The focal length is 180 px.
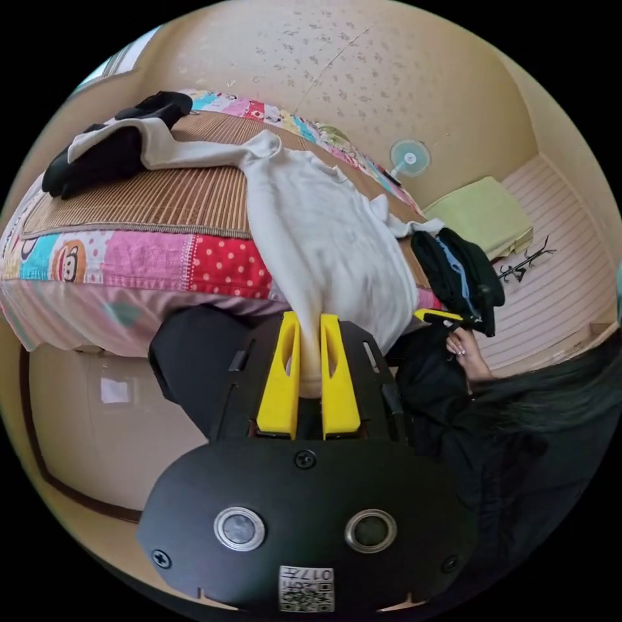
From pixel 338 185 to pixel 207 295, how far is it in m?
0.667

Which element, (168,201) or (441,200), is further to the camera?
(441,200)

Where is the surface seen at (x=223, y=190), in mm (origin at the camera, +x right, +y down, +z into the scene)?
(-194, -273, 312)

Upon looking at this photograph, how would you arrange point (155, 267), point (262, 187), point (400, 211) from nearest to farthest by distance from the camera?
point (155, 267) < point (262, 187) < point (400, 211)

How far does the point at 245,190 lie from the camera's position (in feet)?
1.127

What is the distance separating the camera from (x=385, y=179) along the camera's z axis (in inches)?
58.88

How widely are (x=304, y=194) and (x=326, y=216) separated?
0.095 m

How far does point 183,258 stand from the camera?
219 millimetres

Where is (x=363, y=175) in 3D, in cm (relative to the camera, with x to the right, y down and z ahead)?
(36.6, -103.4, 106.8)

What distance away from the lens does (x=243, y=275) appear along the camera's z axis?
0.260 metres

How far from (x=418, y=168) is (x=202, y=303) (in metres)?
2.438

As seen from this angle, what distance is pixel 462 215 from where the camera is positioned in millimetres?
2024

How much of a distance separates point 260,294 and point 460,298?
2.733 ft

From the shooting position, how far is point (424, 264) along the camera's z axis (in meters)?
0.762

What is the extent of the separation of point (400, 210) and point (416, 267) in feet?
2.271

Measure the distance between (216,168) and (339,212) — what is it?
0.371 m

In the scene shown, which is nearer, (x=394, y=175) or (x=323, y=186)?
(x=323, y=186)

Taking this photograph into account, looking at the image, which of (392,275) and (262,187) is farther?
(392,275)

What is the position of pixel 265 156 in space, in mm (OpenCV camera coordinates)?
(-140, -468, 399)

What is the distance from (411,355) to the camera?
2.277 ft

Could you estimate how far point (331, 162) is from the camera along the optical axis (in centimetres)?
82.2

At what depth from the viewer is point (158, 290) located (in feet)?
0.679

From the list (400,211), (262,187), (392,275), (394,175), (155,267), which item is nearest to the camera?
(155,267)
